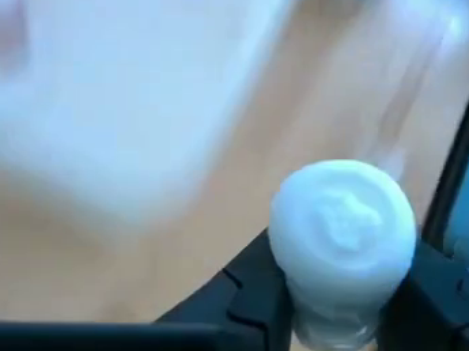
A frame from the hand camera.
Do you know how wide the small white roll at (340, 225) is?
approx. 2.4 cm
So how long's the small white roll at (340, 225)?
approx. 3.6 cm
